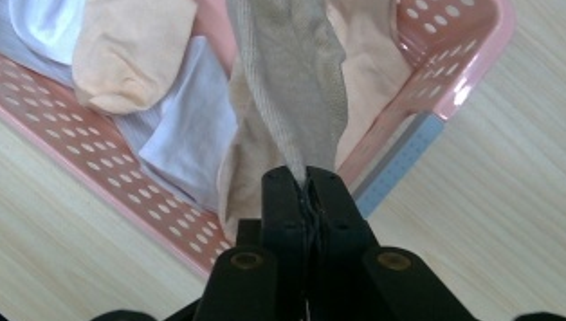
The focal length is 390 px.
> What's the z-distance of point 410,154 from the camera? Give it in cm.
20.7
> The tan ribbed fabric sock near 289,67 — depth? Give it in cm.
15.2
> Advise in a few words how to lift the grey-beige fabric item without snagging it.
Pinch gently and lift slowly
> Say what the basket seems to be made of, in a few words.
Pink plastic
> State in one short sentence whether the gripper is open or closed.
The gripper is closed, pinching a piece of fabric.
